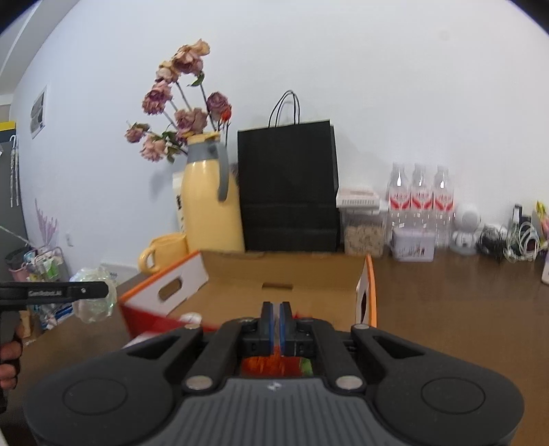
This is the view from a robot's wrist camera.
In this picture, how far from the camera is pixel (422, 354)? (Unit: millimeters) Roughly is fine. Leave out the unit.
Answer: 64
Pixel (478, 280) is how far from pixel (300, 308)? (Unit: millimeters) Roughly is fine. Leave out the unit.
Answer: 382
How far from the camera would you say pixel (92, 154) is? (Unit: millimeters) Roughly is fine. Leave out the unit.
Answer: 968
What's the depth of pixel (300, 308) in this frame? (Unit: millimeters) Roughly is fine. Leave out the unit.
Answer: 402
